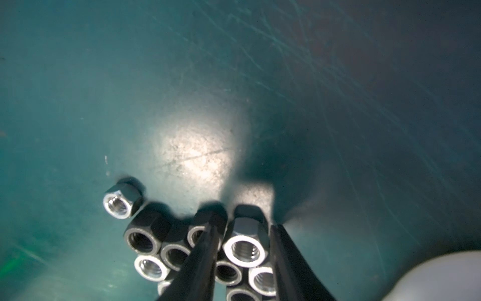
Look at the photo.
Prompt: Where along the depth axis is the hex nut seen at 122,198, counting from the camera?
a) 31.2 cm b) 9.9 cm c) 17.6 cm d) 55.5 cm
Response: b

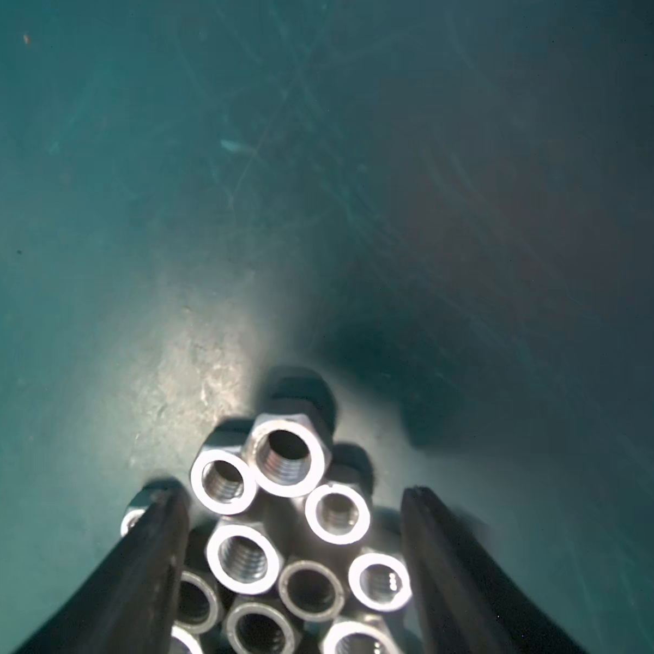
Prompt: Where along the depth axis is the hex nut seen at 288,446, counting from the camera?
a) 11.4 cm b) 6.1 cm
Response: a

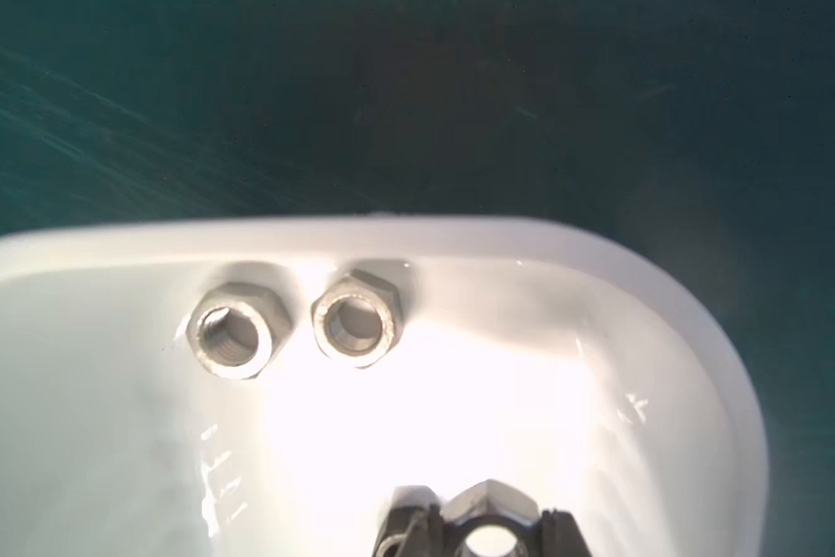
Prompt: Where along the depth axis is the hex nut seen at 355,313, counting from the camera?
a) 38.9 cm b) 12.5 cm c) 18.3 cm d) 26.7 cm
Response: b

